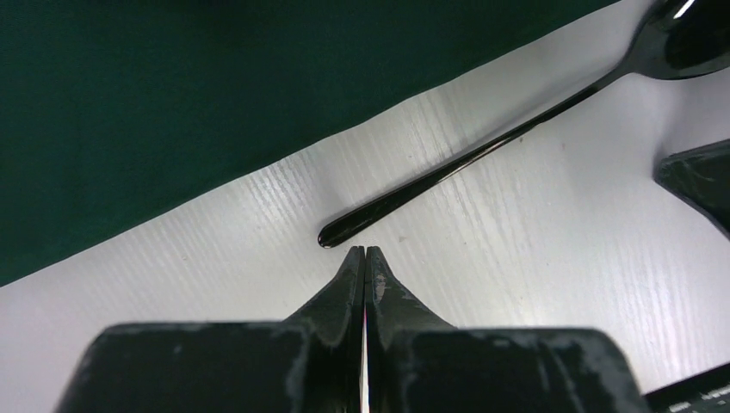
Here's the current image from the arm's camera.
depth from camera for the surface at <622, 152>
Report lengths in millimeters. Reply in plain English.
I'd estimate 171 millimetres.

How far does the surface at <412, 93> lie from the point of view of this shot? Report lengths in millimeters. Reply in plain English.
I'd estimate 147 millimetres.

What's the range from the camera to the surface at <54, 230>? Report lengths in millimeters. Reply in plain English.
It's about 159 millimetres away.

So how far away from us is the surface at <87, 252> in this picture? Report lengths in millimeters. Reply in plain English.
It's 170 millimetres away.

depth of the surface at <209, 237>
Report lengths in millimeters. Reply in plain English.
171 millimetres from the camera.

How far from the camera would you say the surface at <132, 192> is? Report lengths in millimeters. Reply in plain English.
Looks like 155 millimetres.

